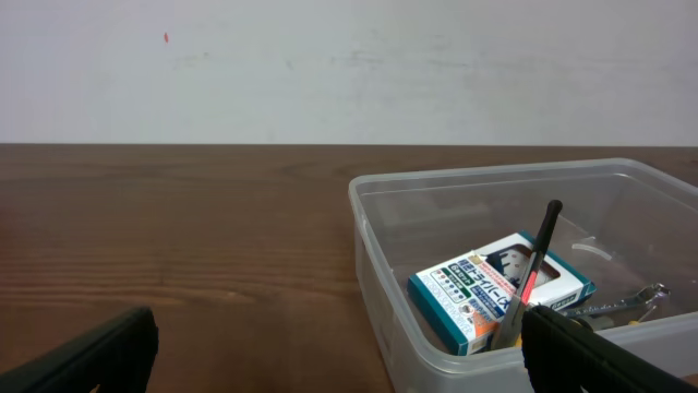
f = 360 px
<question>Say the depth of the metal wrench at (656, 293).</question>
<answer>Around 32.9 centimetres</answer>
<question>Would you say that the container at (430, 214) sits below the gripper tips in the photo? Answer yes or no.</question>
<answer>No</answer>
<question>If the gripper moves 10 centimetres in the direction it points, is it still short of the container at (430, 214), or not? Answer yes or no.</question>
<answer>Yes</answer>
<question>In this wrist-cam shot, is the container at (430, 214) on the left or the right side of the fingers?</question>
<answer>Right</answer>
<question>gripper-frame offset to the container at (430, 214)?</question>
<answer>7.8 centimetres right, then 9.7 centimetres down, then 23.6 centimetres forward</answer>
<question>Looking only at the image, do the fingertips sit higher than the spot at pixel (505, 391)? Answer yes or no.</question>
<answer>Yes</answer>
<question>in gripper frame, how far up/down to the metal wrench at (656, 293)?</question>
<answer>15.4 centimetres down</answer>
